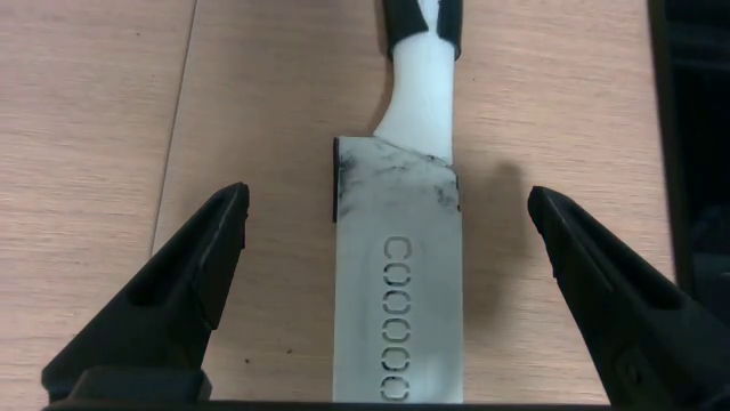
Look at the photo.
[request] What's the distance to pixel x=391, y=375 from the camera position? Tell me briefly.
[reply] The camera depth at pixel x=391, y=375 is 115 mm.
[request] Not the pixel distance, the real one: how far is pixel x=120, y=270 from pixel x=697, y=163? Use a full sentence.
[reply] A string stretched from pixel x=120, y=270 to pixel x=697, y=163 would measure 231 mm.
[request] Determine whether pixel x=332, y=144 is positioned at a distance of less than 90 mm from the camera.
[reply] no
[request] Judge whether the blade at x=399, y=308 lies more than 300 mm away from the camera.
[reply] no
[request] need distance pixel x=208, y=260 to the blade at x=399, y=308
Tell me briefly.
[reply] Pixel x=208, y=260 and the blade at x=399, y=308 are 61 mm apart.
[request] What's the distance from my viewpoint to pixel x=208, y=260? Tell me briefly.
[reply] The distance between the lens and pixel x=208, y=260 is 91 mm.
